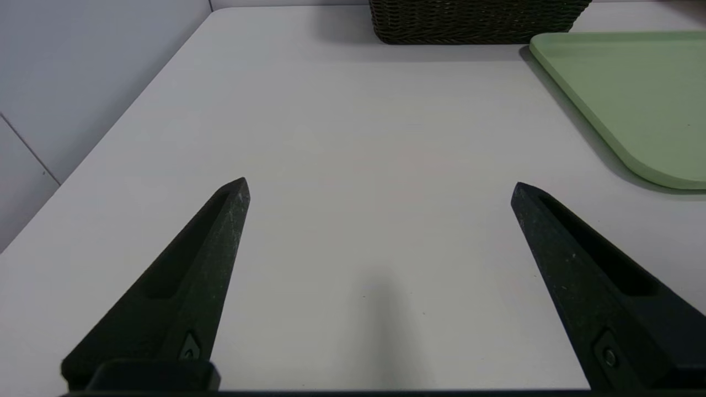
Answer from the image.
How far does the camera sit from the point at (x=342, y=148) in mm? About 294 mm
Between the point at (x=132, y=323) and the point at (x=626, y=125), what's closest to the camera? The point at (x=132, y=323)
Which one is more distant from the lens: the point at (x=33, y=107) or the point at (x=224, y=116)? The point at (x=224, y=116)
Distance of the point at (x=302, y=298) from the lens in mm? About 197 mm
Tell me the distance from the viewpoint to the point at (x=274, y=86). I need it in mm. About 371 mm
